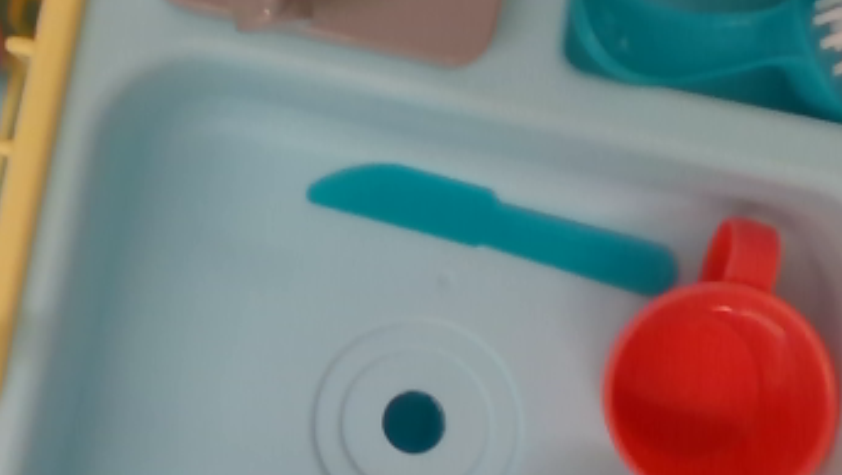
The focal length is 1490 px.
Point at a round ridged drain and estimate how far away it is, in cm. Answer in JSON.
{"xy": [412, 422], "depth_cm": 43.0}
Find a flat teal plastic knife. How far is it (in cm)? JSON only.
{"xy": [488, 226], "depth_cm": 42.8}
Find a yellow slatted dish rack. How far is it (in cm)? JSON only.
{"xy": [42, 99], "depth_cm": 36.2}
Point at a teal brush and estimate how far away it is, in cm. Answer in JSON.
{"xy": [752, 37], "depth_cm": 38.0}
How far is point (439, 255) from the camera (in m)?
0.429
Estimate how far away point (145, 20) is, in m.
0.367
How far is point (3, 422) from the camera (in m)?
0.370
